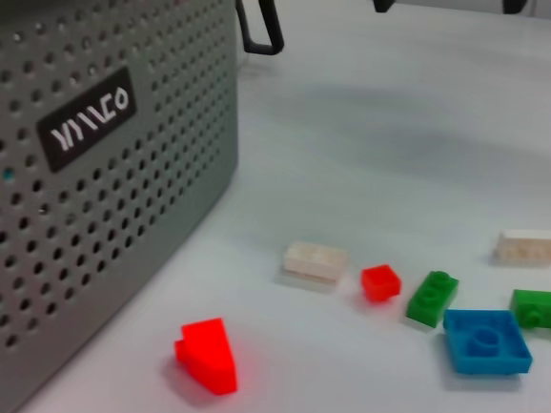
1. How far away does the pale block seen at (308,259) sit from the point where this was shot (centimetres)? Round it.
31 centimetres.
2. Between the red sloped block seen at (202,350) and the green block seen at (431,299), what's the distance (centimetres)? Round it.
11 centimetres.
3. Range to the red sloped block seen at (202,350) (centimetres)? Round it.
25 centimetres.
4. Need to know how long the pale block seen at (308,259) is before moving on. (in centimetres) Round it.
3 centimetres.
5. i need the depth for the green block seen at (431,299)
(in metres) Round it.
0.28 metres.
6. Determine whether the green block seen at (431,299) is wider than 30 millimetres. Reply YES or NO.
NO.
